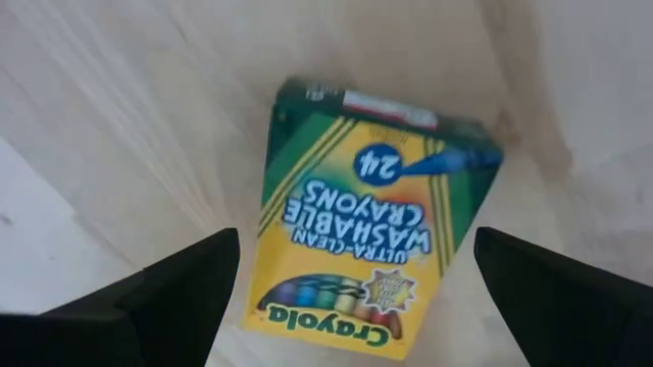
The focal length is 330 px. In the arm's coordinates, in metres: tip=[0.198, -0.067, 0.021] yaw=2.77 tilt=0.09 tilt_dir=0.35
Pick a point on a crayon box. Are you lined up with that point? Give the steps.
Crayon box: at (372, 213)
Where the gripper would land: (359, 231)
Error right in the picture ≈ 0.005 m
Error up in the picture ≈ 0.007 m
Picture right, in the arm's axes = (cos(yaw), sin(yaw)) = (cos(2.77), sin(2.77)) = (-0.932, 0.363)
Picture up, in the arm's axes = (-sin(yaw), cos(yaw)) = (-0.363, -0.932)
Move = error right * picture right + error up * picture up = 0.005 * (-0.932, 0.363) + 0.007 * (-0.363, -0.932) = (-0.007, -0.005) m
Target = tip + move = (0.198, -0.067) + (-0.007, -0.005) = (0.191, -0.072) m
Distance to move = sqrt((-0.007)^2 + (-0.005)^2) = 0.009 m
Lined up (within 0.02 m)? 0.009 < 0.02, so yes
